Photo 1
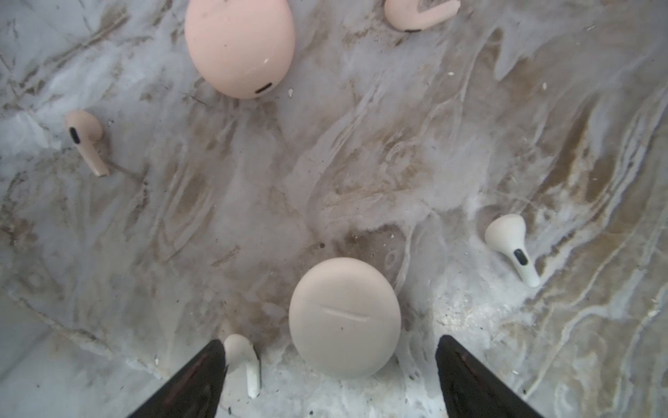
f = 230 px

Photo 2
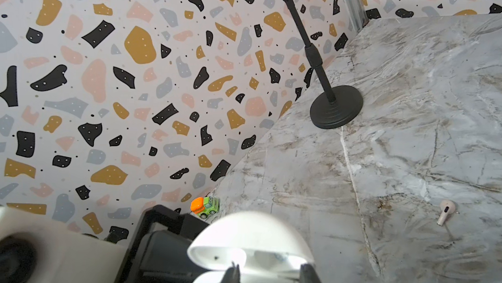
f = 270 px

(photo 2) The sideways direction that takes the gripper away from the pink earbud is left.
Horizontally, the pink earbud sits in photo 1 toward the left.
